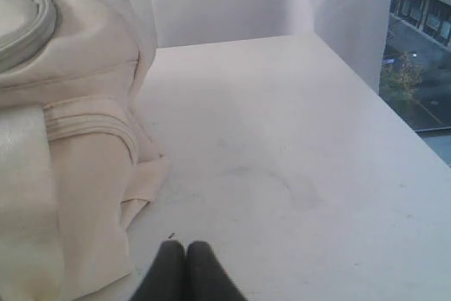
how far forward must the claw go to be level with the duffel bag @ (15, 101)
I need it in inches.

approximately 5.6 in

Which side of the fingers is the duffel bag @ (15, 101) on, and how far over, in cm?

left 9.3 cm

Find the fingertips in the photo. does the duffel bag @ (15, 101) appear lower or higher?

higher

